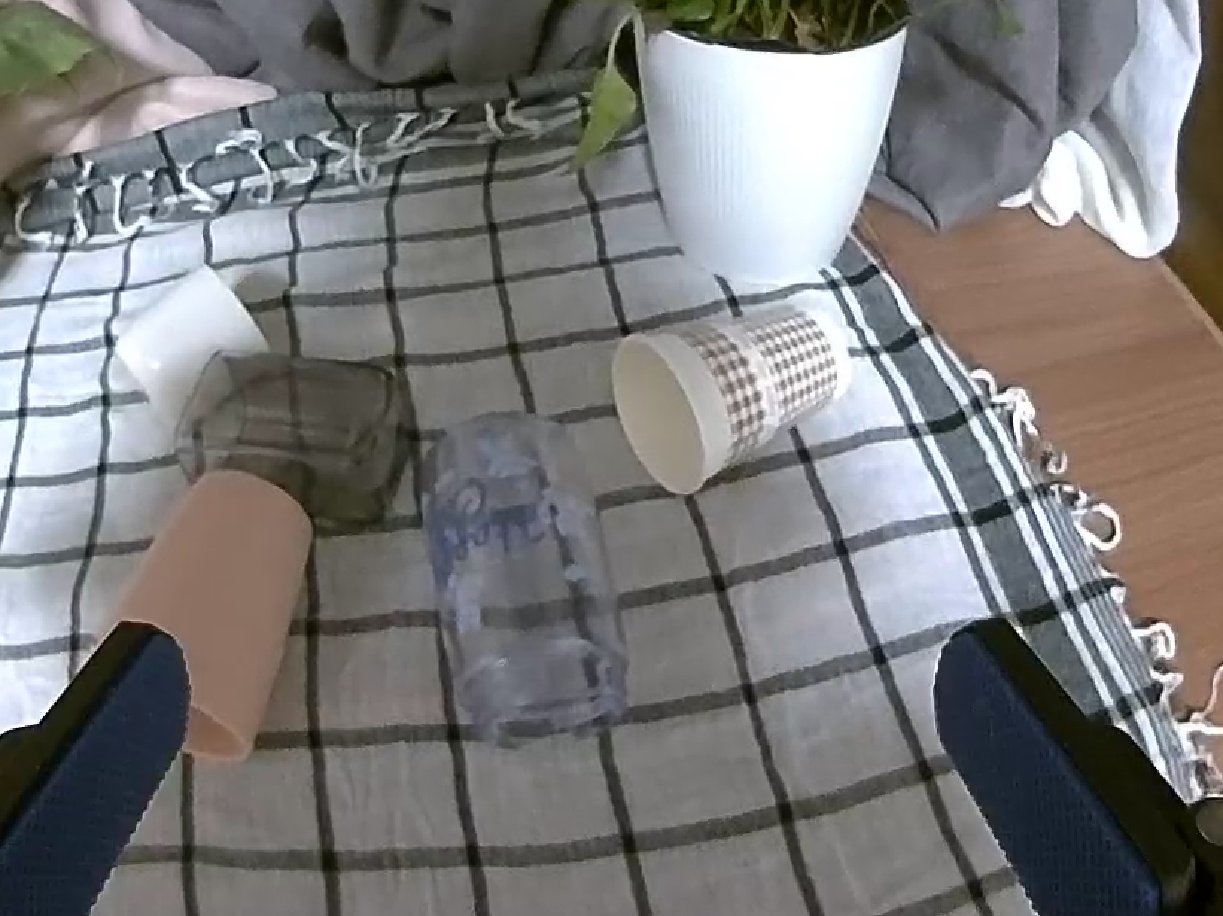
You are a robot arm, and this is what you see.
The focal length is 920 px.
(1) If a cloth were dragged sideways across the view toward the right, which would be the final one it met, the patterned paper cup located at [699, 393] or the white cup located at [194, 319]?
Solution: the patterned paper cup
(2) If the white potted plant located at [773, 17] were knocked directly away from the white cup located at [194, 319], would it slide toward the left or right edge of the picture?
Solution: right
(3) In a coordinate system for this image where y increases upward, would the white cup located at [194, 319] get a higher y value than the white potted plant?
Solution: no
